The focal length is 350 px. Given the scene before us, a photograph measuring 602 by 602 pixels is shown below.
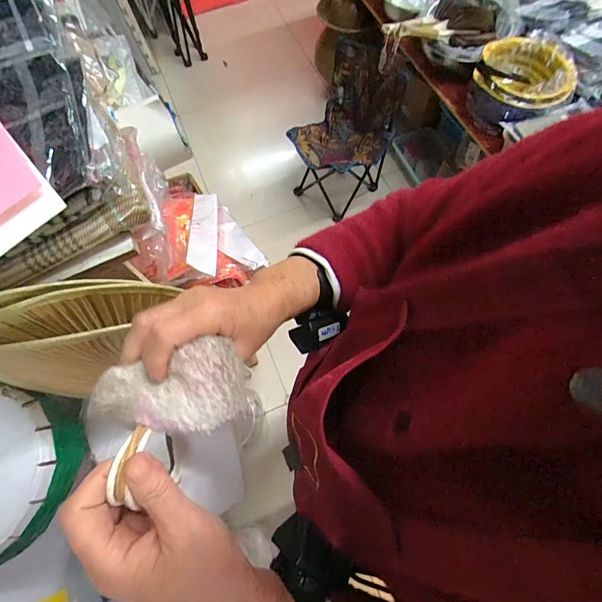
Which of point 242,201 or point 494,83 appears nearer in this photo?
point 494,83

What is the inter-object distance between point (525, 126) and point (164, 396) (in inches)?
49.90

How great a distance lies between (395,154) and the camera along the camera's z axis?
65.22 inches

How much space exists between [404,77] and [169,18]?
61.12 inches

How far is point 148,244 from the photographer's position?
57.5cm

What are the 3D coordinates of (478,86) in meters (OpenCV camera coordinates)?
(0.543, -0.655, 1.070)

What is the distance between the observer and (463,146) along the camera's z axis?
4.507 ft

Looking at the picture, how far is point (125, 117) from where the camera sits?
37.17 inches

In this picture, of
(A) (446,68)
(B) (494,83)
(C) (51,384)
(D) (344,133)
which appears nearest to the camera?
(C) (51,384)

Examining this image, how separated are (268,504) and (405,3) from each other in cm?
189.8

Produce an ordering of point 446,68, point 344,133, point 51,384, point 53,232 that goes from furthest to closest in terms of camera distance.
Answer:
point 344,133 → point 446,68 → point 51,384 → point 53,232

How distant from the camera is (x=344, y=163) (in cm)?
138.2

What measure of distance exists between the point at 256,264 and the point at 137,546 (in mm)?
507

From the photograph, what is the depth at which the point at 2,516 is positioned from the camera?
49.3cm

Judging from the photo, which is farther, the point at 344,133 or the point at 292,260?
the point at 344,133

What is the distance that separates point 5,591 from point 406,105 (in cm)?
179.9

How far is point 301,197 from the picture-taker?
1.656 m

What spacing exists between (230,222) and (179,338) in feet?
1.894

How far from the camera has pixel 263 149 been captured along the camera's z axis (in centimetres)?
237.2

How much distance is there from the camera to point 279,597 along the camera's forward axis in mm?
226

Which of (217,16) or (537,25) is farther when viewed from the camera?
(217,16)

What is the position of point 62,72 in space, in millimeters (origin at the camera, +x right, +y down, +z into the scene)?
(-290, -279, 427)

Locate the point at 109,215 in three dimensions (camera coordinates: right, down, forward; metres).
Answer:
(-0.238, -0.106, 0.435)
